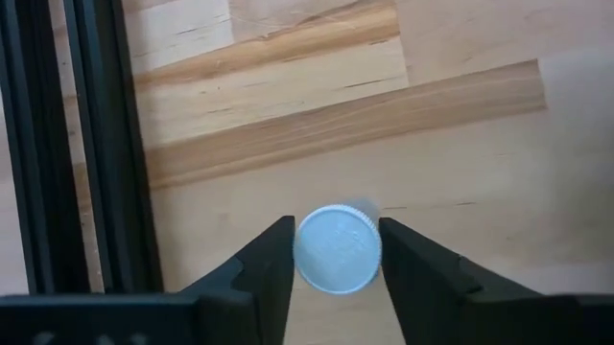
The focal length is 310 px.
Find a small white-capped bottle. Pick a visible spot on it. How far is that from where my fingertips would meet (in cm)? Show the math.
Where the fingertips would meet: at (338, 229), depth ≈ 11.0 cm
Small white-capped bottle: at (336, 248), depth ≈ 9.5 cm
Ahead = object depth - fingertip depth = 9.5 - 11.0 = -1.5 cm
Right of the fingertips ≈ -0.2 cm
Down from the fingertips ≈ 0.3 cm
Total distance = sqrt(ahead^2 + right^2 + down^2) = sqrt((-1.5)^2 + (-0.2)^2 + 0.3^2) = 1.5 cm
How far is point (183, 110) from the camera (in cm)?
17.3
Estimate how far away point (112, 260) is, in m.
0.166
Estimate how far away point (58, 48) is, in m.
0.194
